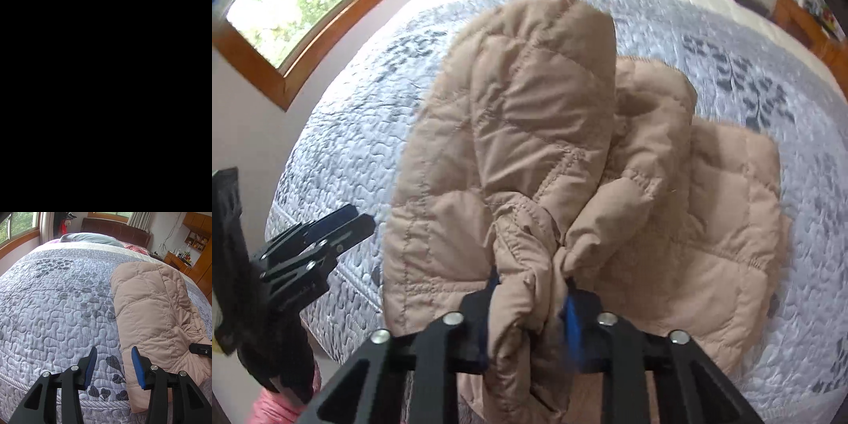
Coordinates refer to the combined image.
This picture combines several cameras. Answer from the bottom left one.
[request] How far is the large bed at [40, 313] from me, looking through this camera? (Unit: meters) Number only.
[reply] 0.198
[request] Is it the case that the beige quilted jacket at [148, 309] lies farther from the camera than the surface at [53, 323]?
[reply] No
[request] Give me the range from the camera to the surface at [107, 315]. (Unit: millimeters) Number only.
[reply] 227
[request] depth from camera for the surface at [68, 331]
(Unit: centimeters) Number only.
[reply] 19.0
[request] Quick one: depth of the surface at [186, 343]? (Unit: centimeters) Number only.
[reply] 12.7
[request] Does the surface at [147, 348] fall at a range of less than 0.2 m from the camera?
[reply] Yes
